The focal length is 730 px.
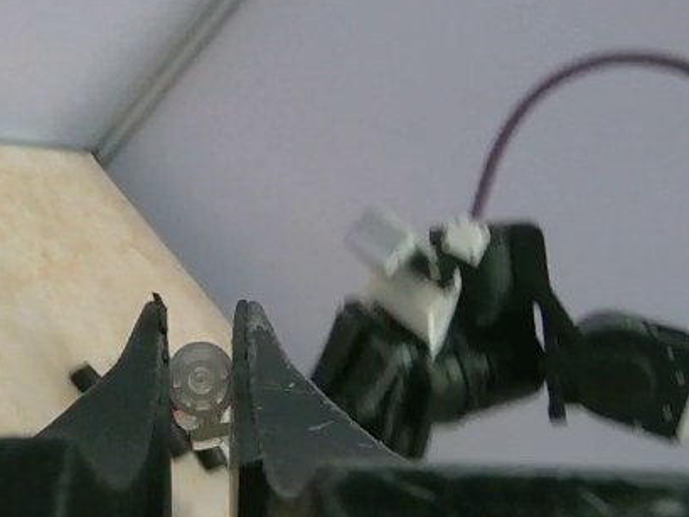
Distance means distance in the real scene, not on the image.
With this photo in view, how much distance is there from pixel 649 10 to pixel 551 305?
1.443 ft

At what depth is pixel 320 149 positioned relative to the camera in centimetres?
86.4

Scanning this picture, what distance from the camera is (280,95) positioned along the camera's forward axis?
0.873 meters

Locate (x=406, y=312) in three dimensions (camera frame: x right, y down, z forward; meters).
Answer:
(0.032, 0.029, 0.414)

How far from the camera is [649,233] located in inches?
30.56

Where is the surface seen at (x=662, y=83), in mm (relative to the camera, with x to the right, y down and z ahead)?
(302, -171, 762)

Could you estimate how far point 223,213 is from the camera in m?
0.905

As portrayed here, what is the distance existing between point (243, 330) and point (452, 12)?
29.71 inches

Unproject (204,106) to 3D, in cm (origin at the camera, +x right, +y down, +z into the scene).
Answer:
(-17.8, -19.2, 90.3)

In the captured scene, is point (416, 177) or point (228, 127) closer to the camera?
point (416, 177)

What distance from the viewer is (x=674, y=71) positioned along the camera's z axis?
0.755m

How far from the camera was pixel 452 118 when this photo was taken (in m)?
0.821

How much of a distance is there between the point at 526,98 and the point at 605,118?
3.05 inches

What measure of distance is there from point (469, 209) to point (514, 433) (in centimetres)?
24.2

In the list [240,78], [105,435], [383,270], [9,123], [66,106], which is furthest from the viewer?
[240,78]

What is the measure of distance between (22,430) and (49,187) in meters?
0.346

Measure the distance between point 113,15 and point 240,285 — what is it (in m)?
0.355

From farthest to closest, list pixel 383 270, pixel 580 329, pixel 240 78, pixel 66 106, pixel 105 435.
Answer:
pixel 240 78 → pixel 66 106 → pixel 580 329 → pixel 383 270 → pixel 105 435

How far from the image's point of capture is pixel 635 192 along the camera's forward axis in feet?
2.547

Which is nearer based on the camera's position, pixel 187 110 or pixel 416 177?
pixel 416 177

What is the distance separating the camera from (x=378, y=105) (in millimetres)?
841

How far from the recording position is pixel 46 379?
1.730ft

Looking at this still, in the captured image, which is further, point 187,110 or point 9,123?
point 187,110
